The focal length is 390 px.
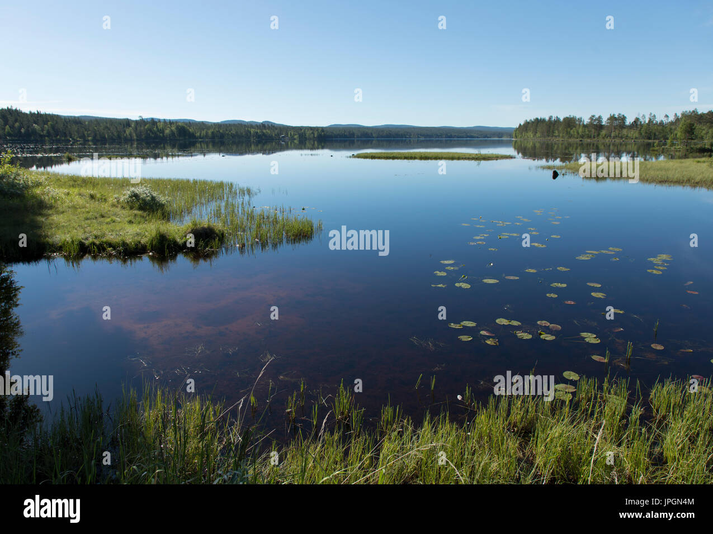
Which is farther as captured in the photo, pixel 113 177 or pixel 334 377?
pixel 113 177

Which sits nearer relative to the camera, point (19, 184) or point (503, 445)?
point (503, 445)

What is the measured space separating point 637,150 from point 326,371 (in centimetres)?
9551

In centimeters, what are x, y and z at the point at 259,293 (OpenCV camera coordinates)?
(-282, 77, 1138)

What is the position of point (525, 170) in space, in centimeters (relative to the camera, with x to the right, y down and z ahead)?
(1951, -1120, 4491)

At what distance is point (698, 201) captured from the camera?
26.2 meters

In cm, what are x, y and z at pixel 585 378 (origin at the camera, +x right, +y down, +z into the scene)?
(399, 195, 677)

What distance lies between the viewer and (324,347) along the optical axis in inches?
329

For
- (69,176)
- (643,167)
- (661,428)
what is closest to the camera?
(661,428)

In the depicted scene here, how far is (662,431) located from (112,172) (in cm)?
4305

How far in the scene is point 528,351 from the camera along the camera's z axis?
7.98 metres

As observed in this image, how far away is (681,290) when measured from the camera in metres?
11.1

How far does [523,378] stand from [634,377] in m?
2.09

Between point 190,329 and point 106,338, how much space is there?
173cm

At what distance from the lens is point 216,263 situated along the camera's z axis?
46.8ft

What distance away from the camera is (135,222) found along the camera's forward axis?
17.9 meters

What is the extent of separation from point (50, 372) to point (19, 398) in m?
0.93

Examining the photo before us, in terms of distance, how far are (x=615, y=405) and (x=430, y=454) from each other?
3.39 metres

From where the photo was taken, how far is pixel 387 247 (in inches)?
630

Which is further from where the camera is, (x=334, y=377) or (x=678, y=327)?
(x=678, y=327)

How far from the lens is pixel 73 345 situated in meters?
8.38

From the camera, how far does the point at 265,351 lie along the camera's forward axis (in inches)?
321

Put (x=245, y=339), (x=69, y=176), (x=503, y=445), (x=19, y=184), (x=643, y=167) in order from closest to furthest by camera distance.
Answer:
(x=503, y=445) < (x=245, y=339) < (x=19, y=184) < (x=69, y=176) < (x=643, y=167)
